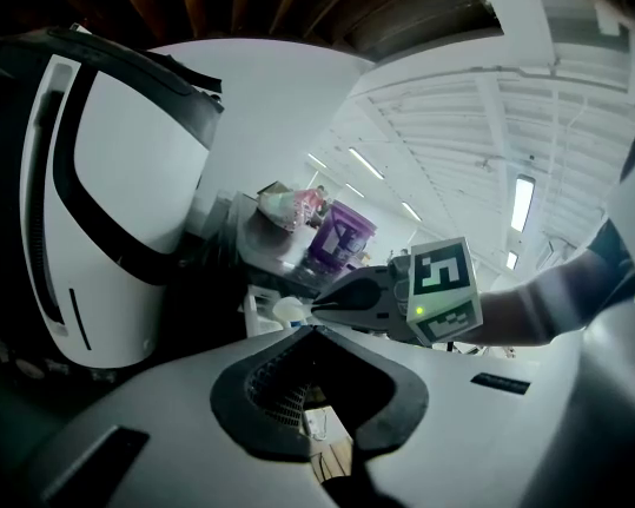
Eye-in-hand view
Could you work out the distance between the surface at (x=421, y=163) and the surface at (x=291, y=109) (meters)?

About 2.6 meters.

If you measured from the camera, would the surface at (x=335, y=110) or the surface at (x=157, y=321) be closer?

The surface at (x=157, y=321).

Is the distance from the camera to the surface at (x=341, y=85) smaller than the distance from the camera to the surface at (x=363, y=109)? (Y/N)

Y.

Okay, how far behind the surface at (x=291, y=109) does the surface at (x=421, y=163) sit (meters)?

About 1.5 meters.

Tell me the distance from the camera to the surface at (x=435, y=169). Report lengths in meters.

About 2.6 meters.

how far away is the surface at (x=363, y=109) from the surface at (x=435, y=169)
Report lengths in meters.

About 1.6 meters.

